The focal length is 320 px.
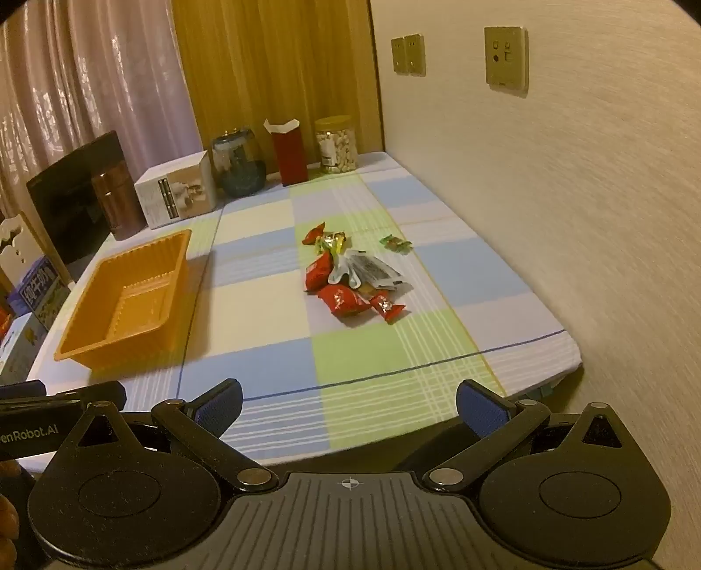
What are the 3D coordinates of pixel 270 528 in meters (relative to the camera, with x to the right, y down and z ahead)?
(-0.012, 0.036, 0.042)

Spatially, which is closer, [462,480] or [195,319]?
[462,480]

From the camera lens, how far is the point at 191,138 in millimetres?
1425

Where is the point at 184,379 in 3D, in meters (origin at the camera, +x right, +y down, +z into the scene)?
(-0.204, 0.094, 0.365)

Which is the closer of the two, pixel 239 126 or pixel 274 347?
pixel 274 347

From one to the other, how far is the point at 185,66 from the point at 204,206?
403 millimetres

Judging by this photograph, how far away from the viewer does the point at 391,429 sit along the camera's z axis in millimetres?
289

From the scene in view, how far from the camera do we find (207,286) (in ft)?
1.665

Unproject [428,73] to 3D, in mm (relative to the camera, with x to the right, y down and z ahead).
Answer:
(150, -435, 495)

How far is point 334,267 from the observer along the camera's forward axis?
1.460ft

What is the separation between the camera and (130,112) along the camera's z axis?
4.024ft

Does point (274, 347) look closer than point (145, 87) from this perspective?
Yes

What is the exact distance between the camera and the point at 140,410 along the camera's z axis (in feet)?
1.088

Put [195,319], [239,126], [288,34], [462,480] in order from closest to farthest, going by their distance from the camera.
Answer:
1. [462,480]
2. [195,319]
3. [288,34]
4. [239,126]

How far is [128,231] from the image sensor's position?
71.9cm

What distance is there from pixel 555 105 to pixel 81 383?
722 mm

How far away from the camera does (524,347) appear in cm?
33.3

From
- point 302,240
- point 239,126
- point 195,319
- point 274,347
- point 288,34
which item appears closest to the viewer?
point 274,347

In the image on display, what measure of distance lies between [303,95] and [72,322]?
0.764 m

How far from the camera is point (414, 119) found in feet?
2.092

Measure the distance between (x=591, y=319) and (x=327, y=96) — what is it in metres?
0.818

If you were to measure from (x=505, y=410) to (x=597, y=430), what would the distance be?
31 mm

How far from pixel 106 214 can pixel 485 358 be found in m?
0.917
